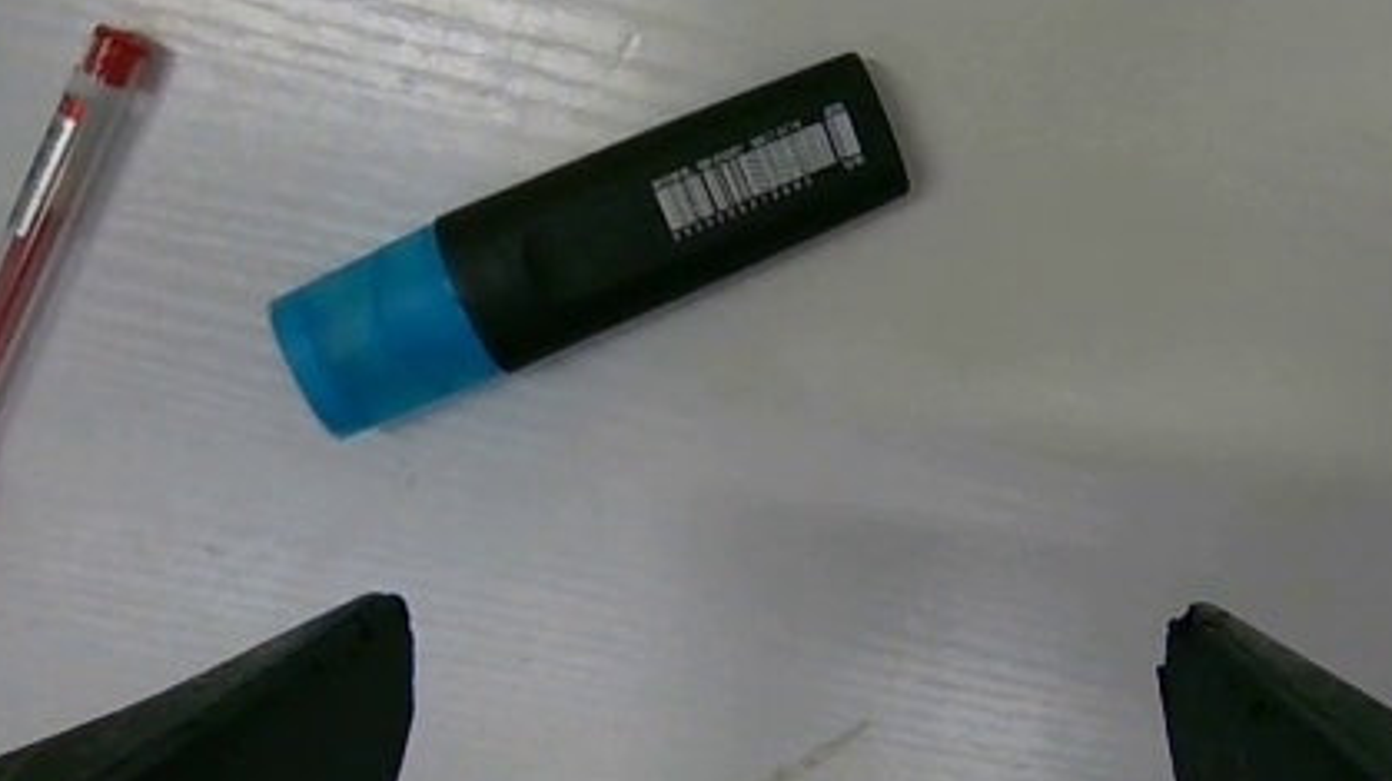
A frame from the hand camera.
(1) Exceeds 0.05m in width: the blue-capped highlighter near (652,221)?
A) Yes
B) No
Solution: B) No
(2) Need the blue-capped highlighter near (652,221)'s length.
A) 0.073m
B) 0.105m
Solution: B) 0.105m
